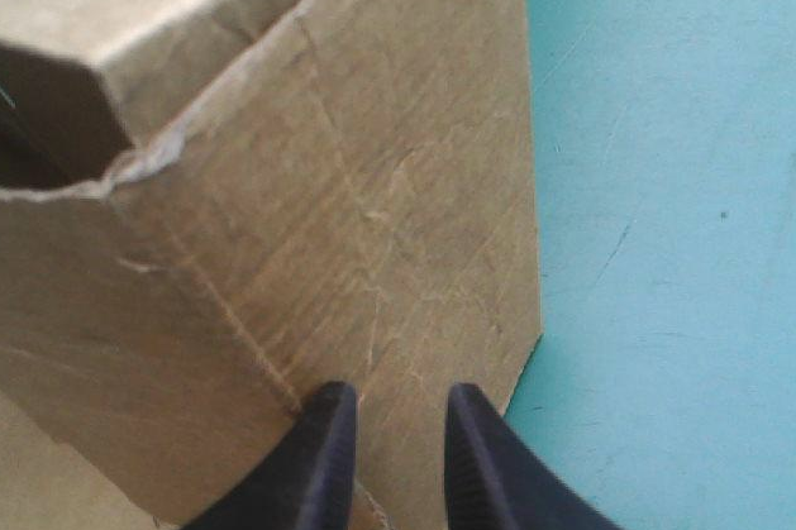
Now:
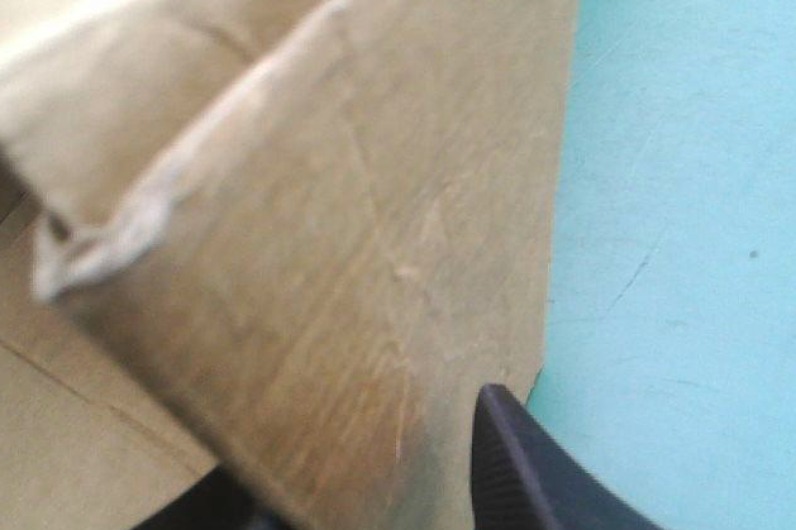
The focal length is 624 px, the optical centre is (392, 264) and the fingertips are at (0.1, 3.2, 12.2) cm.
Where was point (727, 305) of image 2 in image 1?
[704, 262]
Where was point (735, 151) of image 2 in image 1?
[697, 125]
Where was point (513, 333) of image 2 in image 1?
[501, 293]
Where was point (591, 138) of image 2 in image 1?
[565, 128]
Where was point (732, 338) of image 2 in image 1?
[712, 291]
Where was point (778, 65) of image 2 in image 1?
[727, 44]
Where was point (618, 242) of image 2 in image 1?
[599, 217]
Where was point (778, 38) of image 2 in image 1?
[724, 21]
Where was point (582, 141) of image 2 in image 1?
[557, 131]
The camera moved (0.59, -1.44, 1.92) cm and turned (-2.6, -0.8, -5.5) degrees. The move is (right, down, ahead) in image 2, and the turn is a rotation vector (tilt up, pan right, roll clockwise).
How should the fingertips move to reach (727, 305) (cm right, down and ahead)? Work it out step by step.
In image 1: (704, 262)
Lens distortion: small
Corrected for the turn = (704, 262) rotated by (2.6, 0.8, 5.5) degrees = (715, 264)
Parallax in y = 264 - 305 = -41 px
Pixels from centre = 264 - 264 = 0 px
Depth = (focal length · move down - pixels from centre · move ahead) / parallax = (624 · (-1.44) - 0 · 1.92) / (-41) = (-898.56 - 0) / (-41) = -898.56 / (-41) = 21.9 cm
Right of the camera ≈ 11.6 cm
Down from the camera ≈ 1.4 cm
Offset = (right, down, depth) - fingertips = (11.6, 1.4, 21.9) - (0.1, 3.2, 12.2) = (11.5, -1.8, 9.7) cm
Between the fingers? no
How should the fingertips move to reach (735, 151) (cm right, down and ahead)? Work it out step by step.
In image 1: (697, 125)
Lens distortion: small
Corrected for the turn = (697, 125) rotated by (2.6, 0.8, 5.5) degrees = (725, 125)
Parallax in y = 125 - 151 = -26 px
Pixels from centre = 125 - 264 = -139 px
Depth = (focal length · move down - pixels from centre · move ahead) / parallax = (624 · (-1.44) - (-139) · 1.92) / (-26) = (-898.56 - (-266.88)) / (-26) = -631.68 / (-26) = 24.3 cm
Right of the camera ≈ 13.2 cm
Down from the camera ≈ -4.4 cm
Offset = (right, down, depth) - fingertips = (13.2, -4.4, 24.3) - (0.1, 3.2, 12.2) = (13.1, -7.6, 12.1) cm
Between the fingers? no
